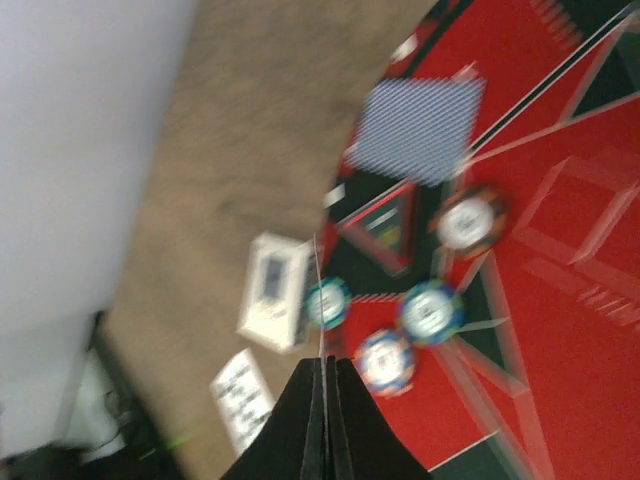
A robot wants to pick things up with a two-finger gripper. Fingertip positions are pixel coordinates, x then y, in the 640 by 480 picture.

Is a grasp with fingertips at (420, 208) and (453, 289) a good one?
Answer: No

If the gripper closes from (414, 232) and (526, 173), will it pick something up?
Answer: Yes

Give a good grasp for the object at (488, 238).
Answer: [[456, 270], [497, 173]]

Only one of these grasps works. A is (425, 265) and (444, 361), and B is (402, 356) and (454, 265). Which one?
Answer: A

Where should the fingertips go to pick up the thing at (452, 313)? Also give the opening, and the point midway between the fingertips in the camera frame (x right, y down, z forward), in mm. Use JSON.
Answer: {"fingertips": [[427, 266], [440, 360]], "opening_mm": 62, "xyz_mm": [77, 48, 258]}

